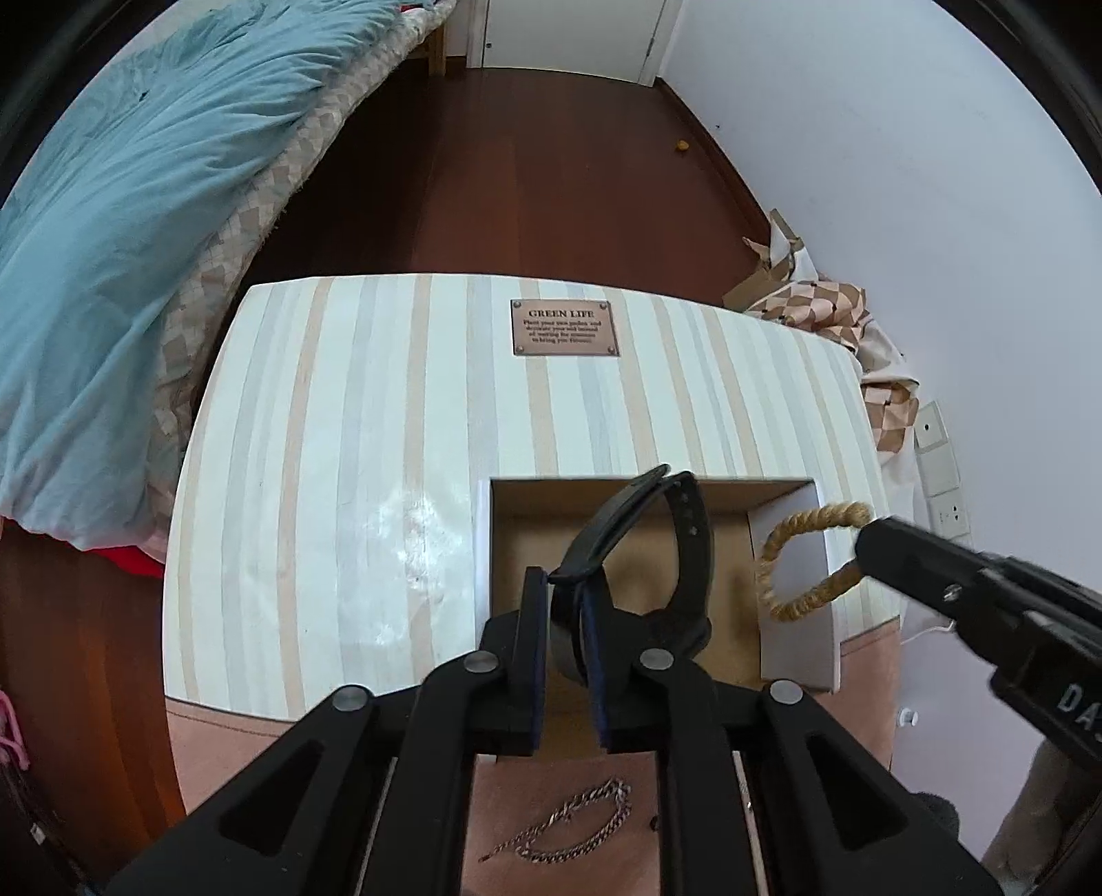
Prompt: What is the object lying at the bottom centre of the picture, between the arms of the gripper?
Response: A metal chain

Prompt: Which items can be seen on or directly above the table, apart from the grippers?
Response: A small plaque, an open box, a black strap, a loop of rope and a metal chain can be seen.

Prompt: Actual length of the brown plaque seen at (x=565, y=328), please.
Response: Estimated 0.075 meters.

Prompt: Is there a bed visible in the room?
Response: Yes, a bed is visible in the room.

